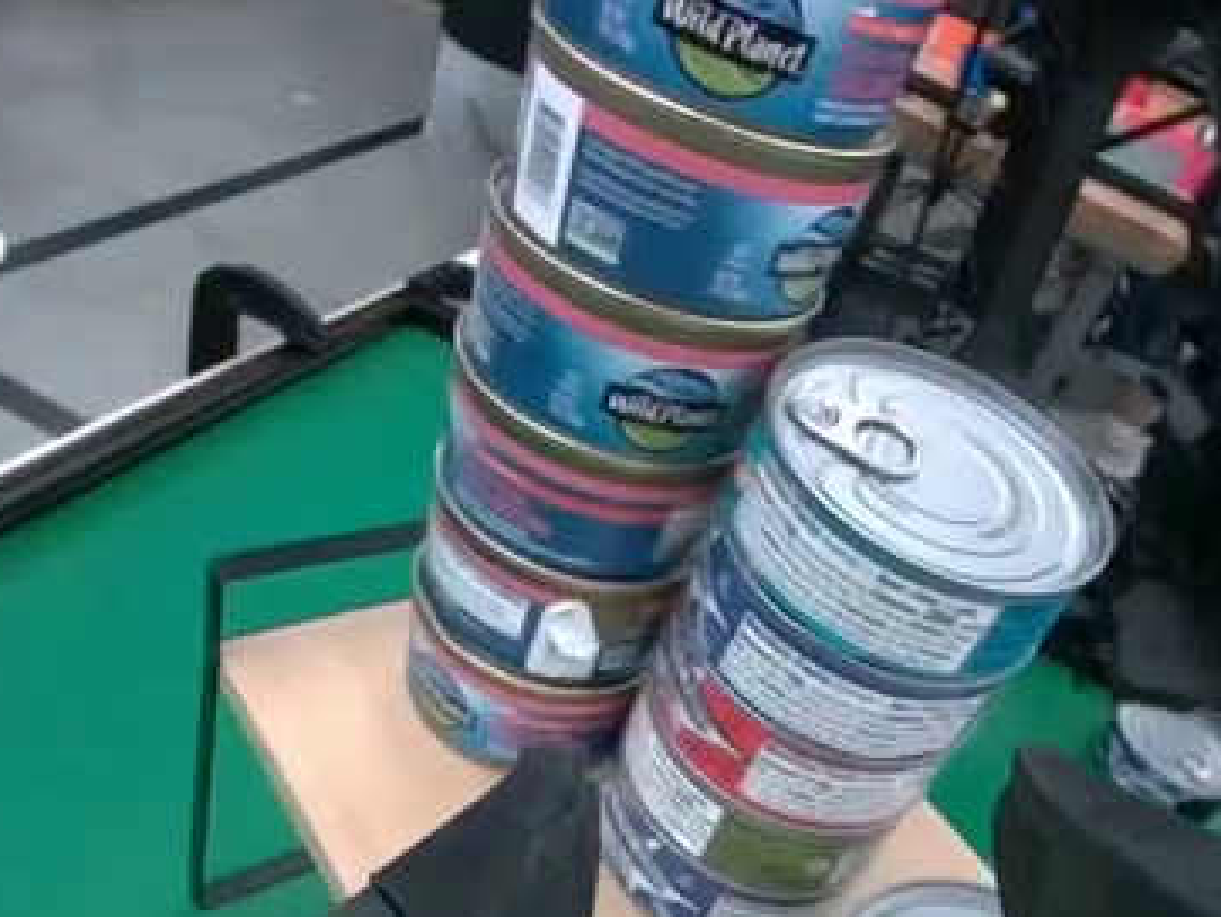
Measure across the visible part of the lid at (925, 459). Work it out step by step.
Actual size ≈ 8.5 cm
Opposite edges: (775, 377), (1105, 557)
Size in pixels = √((1105 - 775)² + (557 - 377)²) = 376 px
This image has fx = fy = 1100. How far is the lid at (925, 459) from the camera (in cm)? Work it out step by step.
Depth = focal length × actual size / size in pixels = 1100 × 8.5 / 376 = 24.9 cm
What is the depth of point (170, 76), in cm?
298.1
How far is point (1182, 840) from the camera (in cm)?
8.1
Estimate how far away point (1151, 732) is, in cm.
66.7
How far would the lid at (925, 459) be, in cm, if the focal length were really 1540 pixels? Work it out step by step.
Depth = focal length × actual size / size in pixels = 1540 × 8.5 / 376 = 34.8 cm
